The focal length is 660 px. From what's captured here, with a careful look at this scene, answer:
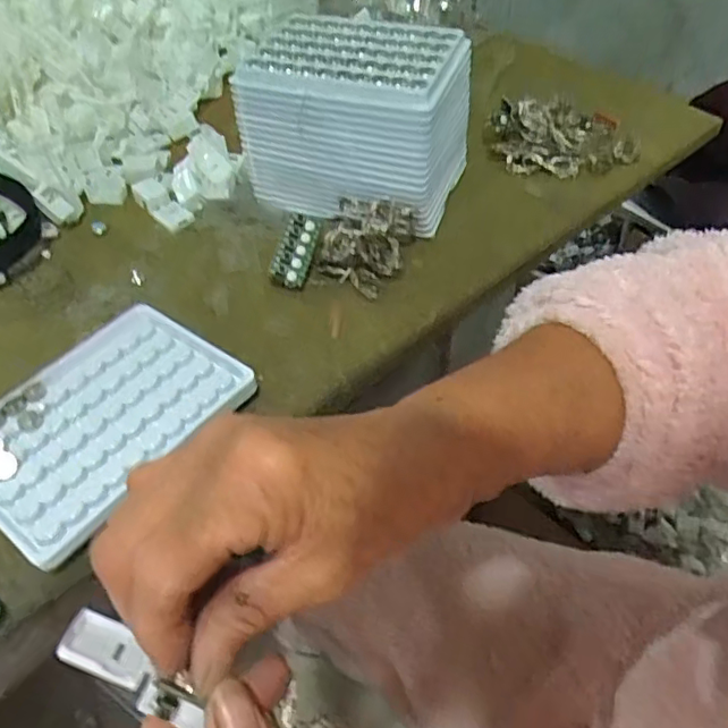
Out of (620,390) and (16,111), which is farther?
(16,111)

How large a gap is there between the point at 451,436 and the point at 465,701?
30.6 centimetres

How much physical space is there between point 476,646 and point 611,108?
560mm

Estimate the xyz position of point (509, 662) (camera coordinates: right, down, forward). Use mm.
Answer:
(99, 203, 446)

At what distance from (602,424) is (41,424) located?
0.264 meters

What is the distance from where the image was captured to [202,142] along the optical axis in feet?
1.576

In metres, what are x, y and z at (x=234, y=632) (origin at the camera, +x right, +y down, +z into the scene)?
(-0.042, 0.086, 0.211)

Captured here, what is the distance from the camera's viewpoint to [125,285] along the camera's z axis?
1.366 feet

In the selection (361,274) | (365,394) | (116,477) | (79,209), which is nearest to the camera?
(116,477)

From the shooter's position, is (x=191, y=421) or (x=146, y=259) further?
(x=146, y=259)

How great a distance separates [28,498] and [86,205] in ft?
0.800

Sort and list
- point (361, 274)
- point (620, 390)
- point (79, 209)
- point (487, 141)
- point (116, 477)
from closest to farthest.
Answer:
point (620, 390) < point (116, 477) < point (361, 274) < point (79, 209) < point (487, 141)

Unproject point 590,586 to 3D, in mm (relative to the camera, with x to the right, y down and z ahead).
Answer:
(158, 156, 459)

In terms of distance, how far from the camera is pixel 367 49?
0.411 meters

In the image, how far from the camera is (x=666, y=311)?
0.920 ft

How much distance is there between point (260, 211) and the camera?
459 mm

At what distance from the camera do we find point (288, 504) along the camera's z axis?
0.617 feet

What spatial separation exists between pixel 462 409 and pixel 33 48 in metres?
0.478

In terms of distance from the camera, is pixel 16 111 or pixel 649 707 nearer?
pixel 649 707

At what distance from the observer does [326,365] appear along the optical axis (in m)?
0.367

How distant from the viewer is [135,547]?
0.196m

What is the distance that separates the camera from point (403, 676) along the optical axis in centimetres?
48.2

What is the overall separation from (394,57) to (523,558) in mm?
357
